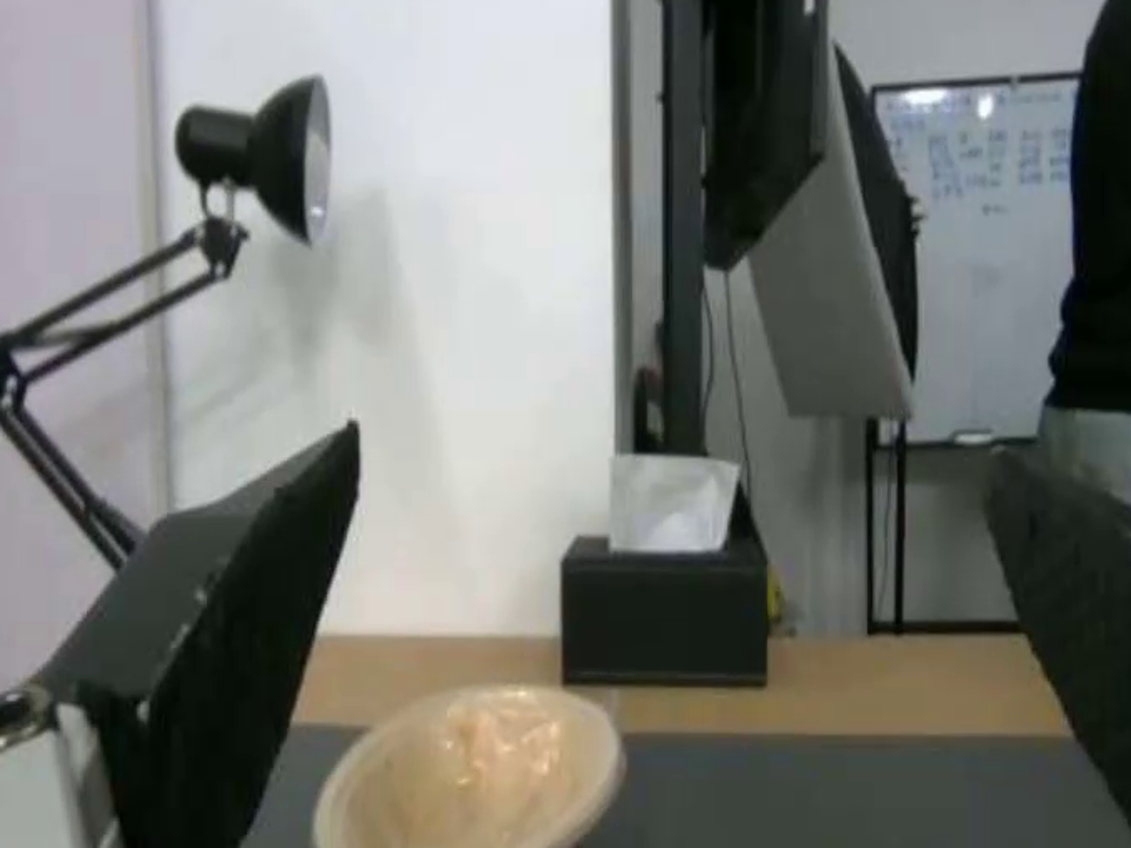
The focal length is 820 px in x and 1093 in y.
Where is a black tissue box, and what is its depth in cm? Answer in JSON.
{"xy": [648, 618], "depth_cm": 77.9}
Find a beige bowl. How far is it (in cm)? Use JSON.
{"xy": [449, 818], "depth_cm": 48.5}
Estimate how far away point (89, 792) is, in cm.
7.1
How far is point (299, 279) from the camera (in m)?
0.941
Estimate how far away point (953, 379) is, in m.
2.750
